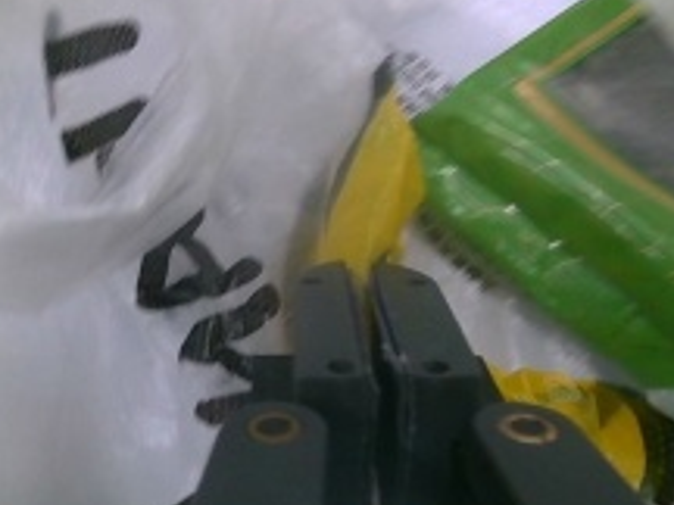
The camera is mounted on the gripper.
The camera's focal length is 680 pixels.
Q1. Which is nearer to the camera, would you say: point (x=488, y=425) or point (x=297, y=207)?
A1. point (x=488, y=425)

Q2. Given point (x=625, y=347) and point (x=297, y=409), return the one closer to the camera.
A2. point (x=297, y=409)

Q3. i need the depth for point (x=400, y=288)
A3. 0.096 m

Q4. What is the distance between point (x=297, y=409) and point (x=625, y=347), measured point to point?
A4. 0.072 m

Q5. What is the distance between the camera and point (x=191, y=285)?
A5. 0.131 m

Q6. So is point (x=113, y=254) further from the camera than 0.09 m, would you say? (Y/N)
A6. Y

